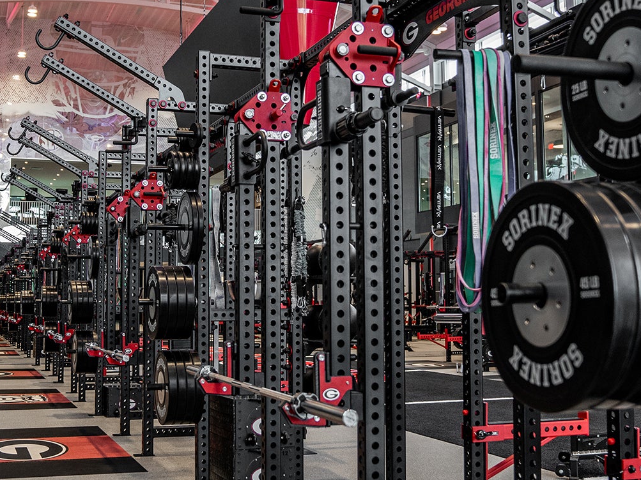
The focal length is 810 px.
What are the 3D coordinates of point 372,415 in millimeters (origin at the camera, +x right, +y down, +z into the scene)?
(154, 535, 2505)

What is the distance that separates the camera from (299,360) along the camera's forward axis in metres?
4.59

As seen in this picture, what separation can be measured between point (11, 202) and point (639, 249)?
78.9ft

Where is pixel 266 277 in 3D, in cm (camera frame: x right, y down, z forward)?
(-22, 15, 335)

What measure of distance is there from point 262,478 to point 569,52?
6.76 ft

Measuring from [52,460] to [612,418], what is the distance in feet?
11.5

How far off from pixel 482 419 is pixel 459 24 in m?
1.85

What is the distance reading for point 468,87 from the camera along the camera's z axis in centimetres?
255

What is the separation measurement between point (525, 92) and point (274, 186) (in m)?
1.07

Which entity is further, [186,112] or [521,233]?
[186,112]

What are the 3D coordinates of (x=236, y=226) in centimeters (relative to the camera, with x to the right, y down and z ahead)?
(-43, -7, 408)

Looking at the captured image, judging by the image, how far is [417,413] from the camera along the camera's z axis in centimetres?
711

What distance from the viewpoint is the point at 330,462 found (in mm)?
5173

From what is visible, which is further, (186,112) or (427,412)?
(427,412)

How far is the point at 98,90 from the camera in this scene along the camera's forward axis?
20.4 ft

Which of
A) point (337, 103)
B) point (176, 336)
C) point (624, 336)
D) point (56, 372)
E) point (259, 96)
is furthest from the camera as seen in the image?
point (56, 372)

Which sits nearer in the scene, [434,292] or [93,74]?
[434,292]

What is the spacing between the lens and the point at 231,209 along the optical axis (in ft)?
14.0

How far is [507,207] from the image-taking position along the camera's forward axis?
174 centimetres

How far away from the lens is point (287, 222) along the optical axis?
5.23m

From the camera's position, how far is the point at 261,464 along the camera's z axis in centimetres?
409

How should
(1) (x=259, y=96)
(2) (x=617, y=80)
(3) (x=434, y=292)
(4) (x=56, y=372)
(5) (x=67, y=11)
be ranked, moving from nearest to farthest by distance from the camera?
(2) (x=617, y=80) < (1) (x=259, y=96) < (4) (x=56, y=372) < (3) (x=434, y=292) < (5) (x=67, y=11)

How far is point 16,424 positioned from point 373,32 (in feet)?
16.3
